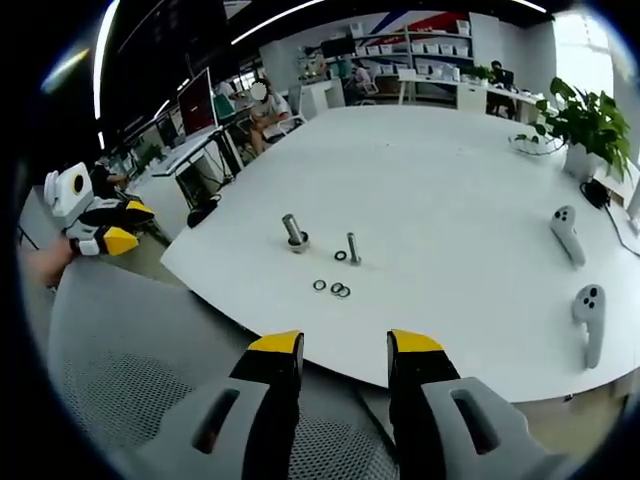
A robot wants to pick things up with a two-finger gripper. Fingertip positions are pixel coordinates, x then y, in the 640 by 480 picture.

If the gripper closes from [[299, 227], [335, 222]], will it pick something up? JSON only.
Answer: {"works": false, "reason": "finger_hits_object"}

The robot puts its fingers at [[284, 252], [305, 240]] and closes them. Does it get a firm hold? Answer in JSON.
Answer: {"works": false, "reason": "misses"}

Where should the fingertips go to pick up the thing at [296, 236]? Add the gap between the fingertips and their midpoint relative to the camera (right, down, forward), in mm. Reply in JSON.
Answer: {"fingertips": [[281, 243], [305, 221]], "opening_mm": 55, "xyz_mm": [-67, -14, 337]}

